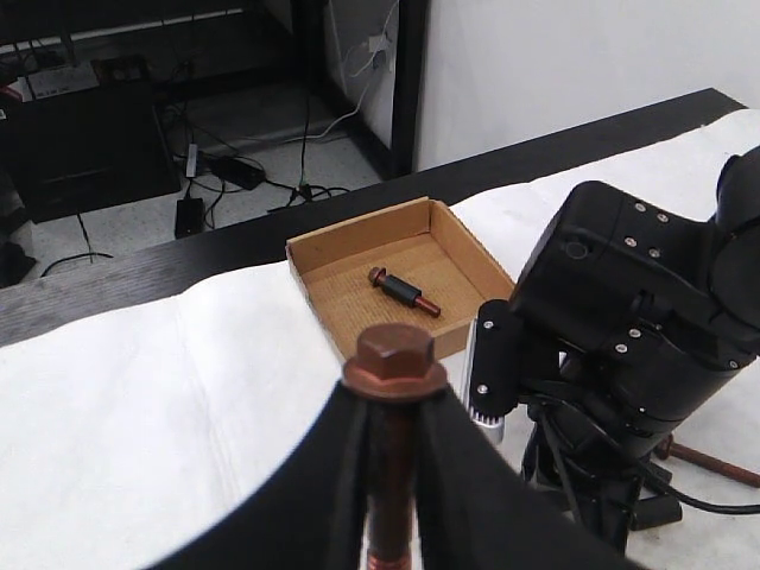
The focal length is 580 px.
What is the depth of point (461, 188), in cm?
66.3
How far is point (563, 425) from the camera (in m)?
0.329
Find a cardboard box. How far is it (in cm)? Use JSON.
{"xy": [418, 240], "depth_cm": 59.3}
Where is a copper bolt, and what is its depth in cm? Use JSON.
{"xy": [732, 469], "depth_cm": 41.7}
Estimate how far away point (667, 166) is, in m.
0.700
